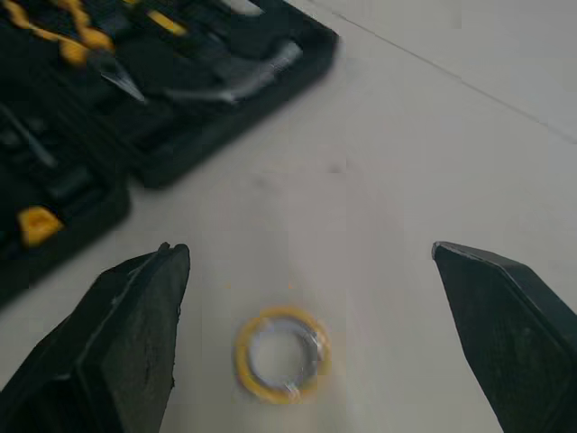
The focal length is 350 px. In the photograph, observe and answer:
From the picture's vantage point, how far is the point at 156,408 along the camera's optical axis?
7.1cm

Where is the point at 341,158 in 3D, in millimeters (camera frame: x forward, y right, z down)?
(237, 35, -40)

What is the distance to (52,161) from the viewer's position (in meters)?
0.215

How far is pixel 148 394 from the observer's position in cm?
6.8

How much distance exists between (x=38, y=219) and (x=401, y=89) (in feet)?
0.846

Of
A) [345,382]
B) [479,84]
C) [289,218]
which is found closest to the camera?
[345,382]

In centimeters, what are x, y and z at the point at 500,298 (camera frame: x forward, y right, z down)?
(7.0, 4.3, 1.6)

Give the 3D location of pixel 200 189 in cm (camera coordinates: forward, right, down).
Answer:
(22.2, -5.5, -1.8)

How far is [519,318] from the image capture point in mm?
65

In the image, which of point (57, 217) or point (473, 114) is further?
point (473, 114)

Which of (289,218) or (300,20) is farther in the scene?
(300,20)

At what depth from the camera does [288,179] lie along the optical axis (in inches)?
8.96

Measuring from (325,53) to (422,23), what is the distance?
0.108 metres

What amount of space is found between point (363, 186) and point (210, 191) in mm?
97

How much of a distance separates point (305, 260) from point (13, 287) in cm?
15.7

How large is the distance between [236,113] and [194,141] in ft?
0.116

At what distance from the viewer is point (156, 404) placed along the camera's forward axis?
71 millimetres

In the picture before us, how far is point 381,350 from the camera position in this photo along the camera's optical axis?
179 millimetres

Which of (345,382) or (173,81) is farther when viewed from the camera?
(173,81)

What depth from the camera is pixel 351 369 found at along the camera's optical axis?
175 millimetres

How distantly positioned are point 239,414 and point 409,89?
246 millimetres

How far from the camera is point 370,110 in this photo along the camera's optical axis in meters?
0.257

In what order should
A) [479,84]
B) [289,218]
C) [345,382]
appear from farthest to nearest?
1. [479,84]
2. [289,218]
3. [345,382]
